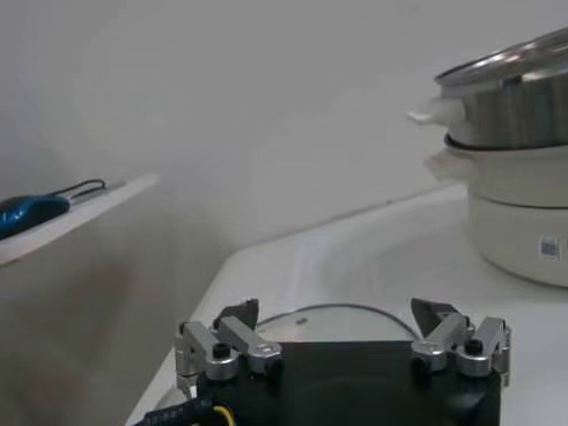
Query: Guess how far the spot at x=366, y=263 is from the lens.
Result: 54.8 centimeters
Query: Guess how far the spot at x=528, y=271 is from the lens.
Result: 35.8 centimeters
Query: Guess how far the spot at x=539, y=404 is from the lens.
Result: 25.3 centimeters
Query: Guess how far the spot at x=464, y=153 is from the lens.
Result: 37.4 centimeters
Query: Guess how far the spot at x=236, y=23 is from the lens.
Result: 68.2 centimeters
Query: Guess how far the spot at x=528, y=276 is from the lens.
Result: 36.1 centimeters
